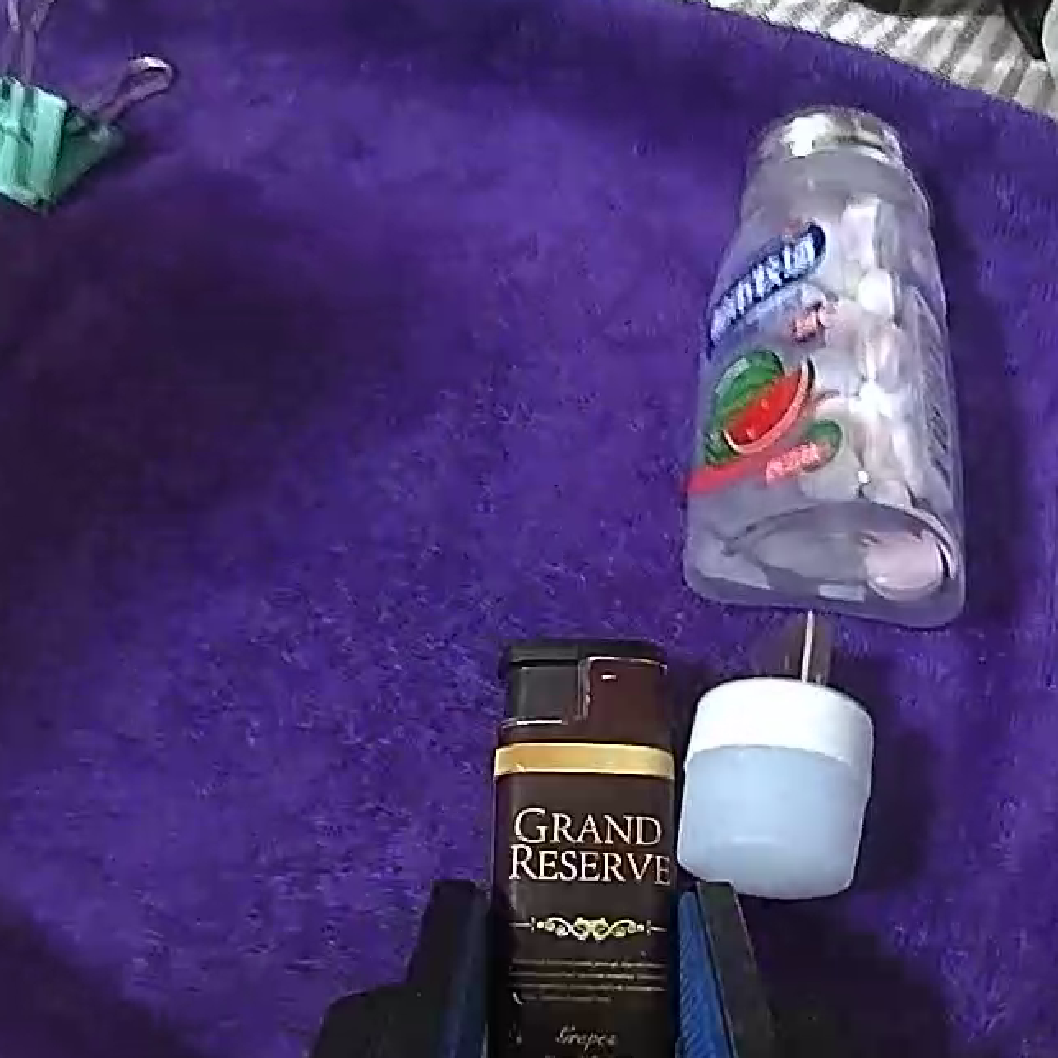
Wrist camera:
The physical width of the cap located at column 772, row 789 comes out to 2.2 centimetres.
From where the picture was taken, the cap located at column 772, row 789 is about 11.5 centimetres away.
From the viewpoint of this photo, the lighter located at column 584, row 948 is 11.6 centimetres away.
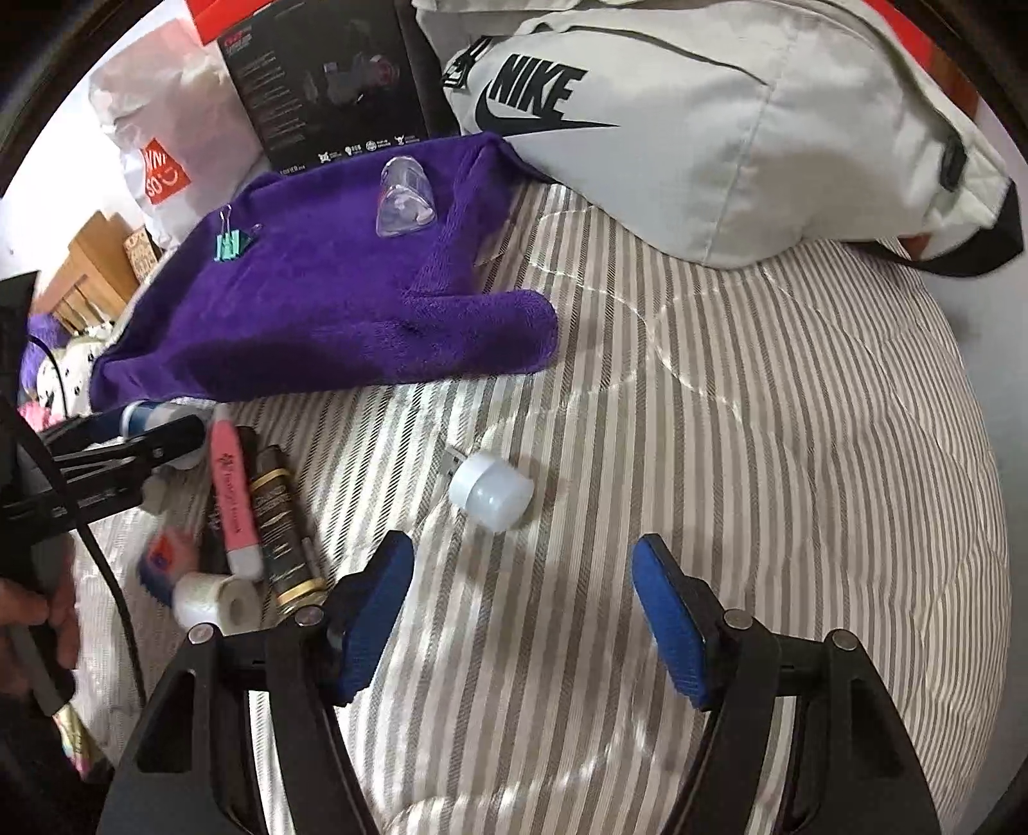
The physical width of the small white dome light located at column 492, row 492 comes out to 2.7 centimetres.
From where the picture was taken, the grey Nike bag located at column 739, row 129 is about 10.8 centimetres away.
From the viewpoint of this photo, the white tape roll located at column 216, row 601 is 10.5 centimetres away.
